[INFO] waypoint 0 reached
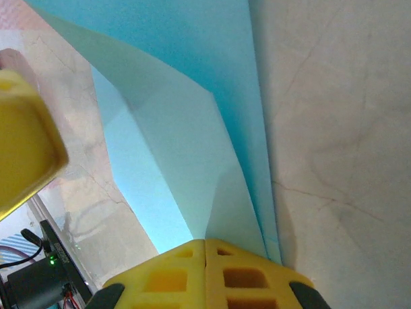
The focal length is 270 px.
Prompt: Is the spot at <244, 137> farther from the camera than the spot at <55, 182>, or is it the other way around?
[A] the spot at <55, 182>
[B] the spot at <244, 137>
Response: [A]

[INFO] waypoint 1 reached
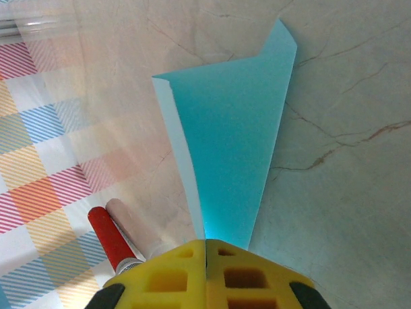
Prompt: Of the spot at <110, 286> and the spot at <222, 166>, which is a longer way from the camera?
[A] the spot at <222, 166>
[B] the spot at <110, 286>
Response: [A]

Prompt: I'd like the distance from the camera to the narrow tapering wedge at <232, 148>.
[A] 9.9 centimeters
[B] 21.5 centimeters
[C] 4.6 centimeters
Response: [A]

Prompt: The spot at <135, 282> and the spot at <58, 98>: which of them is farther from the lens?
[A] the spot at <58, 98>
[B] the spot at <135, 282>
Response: [A]

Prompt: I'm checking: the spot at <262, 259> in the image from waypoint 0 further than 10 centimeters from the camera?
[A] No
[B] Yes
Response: [A]

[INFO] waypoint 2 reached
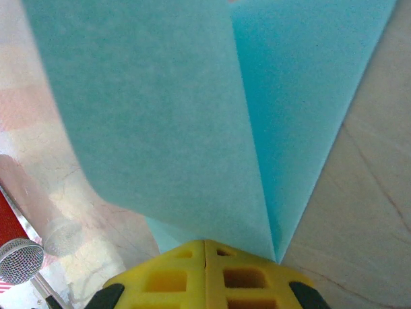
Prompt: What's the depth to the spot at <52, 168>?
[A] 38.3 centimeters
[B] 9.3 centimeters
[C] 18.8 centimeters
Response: [C]

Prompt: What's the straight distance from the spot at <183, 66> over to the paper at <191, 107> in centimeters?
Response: 1.0 centimeters

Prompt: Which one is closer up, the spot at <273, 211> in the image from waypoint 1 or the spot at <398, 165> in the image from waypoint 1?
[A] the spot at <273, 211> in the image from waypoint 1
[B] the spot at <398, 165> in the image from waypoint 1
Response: [B]

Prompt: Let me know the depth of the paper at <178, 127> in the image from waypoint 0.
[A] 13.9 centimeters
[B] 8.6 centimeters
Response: [B]

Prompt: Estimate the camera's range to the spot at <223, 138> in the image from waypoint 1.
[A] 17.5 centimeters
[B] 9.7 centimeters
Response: [B]

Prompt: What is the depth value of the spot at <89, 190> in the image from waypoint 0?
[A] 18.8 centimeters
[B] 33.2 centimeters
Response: [A]

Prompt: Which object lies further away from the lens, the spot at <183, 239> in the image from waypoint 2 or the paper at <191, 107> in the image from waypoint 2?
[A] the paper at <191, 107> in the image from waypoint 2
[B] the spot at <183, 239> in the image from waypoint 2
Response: [B]

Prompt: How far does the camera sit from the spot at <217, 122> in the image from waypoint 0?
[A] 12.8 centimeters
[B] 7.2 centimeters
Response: [B]

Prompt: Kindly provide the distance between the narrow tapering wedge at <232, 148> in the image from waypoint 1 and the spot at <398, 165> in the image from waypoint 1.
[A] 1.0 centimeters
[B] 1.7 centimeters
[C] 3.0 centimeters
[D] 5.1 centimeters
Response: [D]

